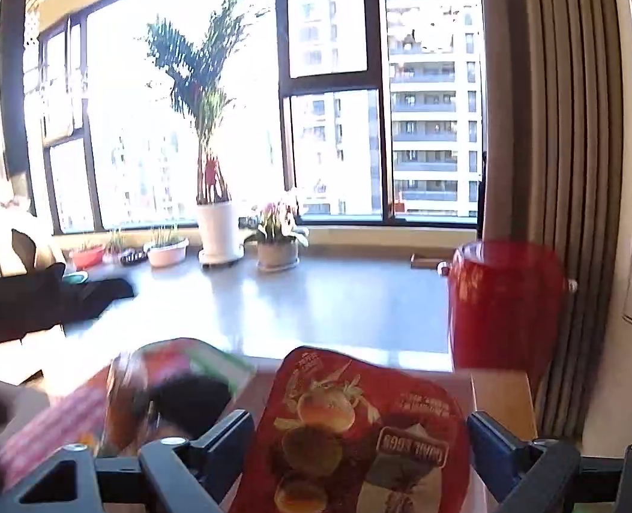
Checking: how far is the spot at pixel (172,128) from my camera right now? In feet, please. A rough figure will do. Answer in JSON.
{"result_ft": 10}
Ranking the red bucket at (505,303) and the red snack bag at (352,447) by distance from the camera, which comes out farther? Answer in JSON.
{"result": "red bucket"}
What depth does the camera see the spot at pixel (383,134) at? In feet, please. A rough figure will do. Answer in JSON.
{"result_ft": 9}
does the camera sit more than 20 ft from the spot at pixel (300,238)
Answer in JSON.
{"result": false}
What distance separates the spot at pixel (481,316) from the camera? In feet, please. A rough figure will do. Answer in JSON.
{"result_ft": 3}
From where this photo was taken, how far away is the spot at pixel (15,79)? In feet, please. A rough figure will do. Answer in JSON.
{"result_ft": 6}
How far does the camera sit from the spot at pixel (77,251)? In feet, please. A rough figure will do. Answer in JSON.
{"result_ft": 11}
